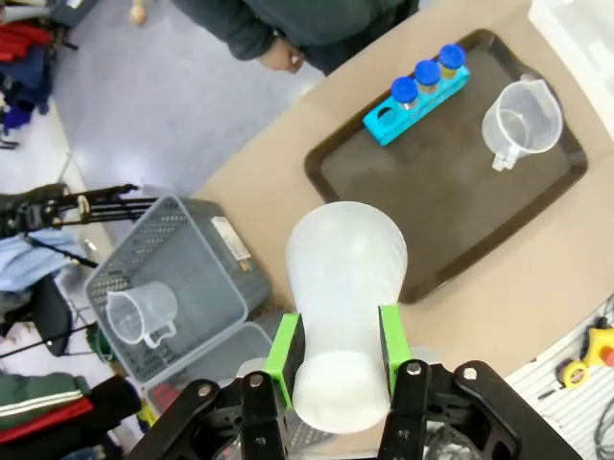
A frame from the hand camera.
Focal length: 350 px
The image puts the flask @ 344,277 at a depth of 171 mm.
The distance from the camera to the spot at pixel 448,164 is 498 mm.
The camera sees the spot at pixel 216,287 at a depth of 621 mm.
